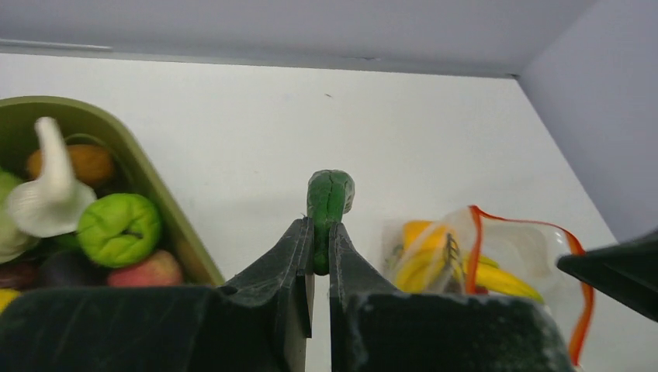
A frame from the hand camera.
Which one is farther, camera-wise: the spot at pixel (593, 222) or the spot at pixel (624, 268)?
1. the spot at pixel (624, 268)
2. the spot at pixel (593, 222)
2
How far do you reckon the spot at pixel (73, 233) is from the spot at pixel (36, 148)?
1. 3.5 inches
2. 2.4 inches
1
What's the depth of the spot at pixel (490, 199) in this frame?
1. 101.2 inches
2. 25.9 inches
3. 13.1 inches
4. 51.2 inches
2
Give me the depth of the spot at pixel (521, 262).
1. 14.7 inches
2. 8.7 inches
1
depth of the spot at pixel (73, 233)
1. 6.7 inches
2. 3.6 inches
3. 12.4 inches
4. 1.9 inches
3
